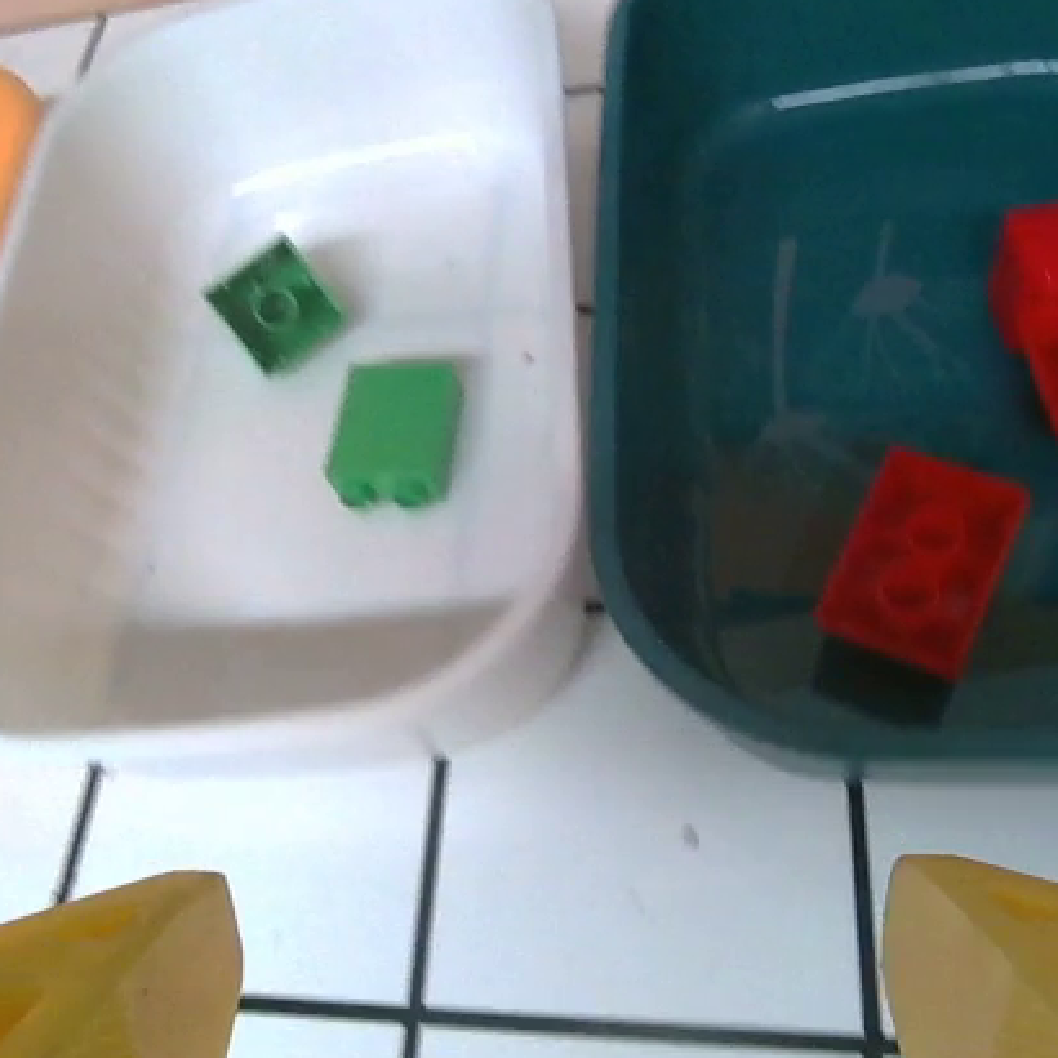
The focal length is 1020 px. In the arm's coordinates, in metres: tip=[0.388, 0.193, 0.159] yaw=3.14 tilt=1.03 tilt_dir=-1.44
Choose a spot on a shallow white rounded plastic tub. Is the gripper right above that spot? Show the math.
Shallow white rounded plastic tub: at (148, 587)
Going straight down, the gripper lands at: (710, 1055)
Gap right in the picture ≈ -0.149 m
Gap up in the picture ≈ 0.128 m
Picture right, in the arm's axes = (cos(yaw), sin(yaw)) = (cos(3.14), sin(3.14)) = (-1.000, 0.002)
Picture up, in the arm's axes = (-sin(yaw), cos(yaw)) = (-0.002, -1.000)
Move = gap right × picture right + gap up × picture up = -0.149 × (-1.000, 0.002) + 0.128 × (-0.002, -1.000) = (0.149, -0.128) m
Goal = tip + move = (0.388, 0.193) + (0.149, -0.128) = (0.537, 0.065) m
Distance to move = √(0.149² + (-0.128)²) = 0.196 m
Lined up (within 0.02 m)? 0.196 ≥ 0.02, so no
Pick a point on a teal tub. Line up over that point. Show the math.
Teal tub: at (839, 94)
Going straight down, the gripper lands at: (710, 1055)
Gap right in the picture ≈ 0.071 m
Gap up in the picture ≈ 0.266 m
Picture right, in the arm's axes = (cos(yaw), sin(yaw)) = (cos(3.14), sin(3.14)) = (-1.000, 0.002)
Picture up, in the arm's axes = (-sin(yaw), cos(yaw)) = (-0.002, -1.000)
Move = gap right × picture right + gap up × picture up = 0.071 × (-1.000, 0.002) + 0.266 × (-0.002, -1.000) = (-0.072, -0.266) m
Goal = tip + move = (0.388, 0.193) + (-0.072, -0.266) = (0.316, -0.073) m
Distance to move = √((-0.072)² + (-0.266)²) = 0.276 m
Lined up before the move (within 0.02 m)? 0.276 ≥ 0.02, so no
